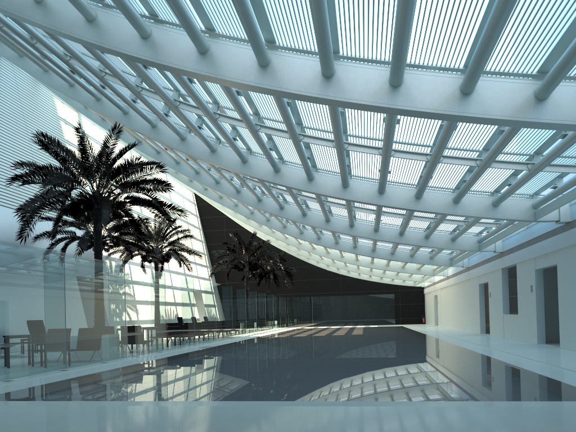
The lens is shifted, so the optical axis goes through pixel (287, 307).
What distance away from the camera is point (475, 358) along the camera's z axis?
37.8 ft

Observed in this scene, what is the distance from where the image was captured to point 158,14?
731 cm

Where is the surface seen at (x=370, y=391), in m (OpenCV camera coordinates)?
(1.19, 1.20, 7.04)

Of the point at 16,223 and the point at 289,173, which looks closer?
the point at 289,173

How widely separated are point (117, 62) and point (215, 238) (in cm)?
3533

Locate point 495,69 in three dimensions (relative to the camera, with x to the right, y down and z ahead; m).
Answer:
(2.80, -3.21, 6.63)

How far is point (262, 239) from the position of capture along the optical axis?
44456mm

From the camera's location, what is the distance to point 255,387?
305 inches

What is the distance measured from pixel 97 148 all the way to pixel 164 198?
9240mm

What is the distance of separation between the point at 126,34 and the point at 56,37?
299 cm

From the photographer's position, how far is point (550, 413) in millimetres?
5004

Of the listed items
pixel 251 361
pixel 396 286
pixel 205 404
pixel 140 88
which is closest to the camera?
pixel 205 404

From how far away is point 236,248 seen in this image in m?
32.9

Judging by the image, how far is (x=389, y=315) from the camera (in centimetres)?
4186

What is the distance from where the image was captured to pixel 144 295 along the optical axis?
15.2 m

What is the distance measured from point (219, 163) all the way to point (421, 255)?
13965 mm

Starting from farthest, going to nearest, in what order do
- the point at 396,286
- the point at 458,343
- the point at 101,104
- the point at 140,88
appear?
the point at 396,286 > the point at 458,343 > the point at 101,104 > the point at 140,88

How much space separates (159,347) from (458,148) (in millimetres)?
10959

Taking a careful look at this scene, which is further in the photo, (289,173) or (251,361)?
(289,173)

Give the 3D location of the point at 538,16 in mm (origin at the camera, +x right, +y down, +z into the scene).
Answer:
(13154, -15292, 25801)

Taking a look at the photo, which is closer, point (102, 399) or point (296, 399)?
point (296, 399)

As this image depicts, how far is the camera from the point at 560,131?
330 inches

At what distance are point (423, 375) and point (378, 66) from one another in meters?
5.02
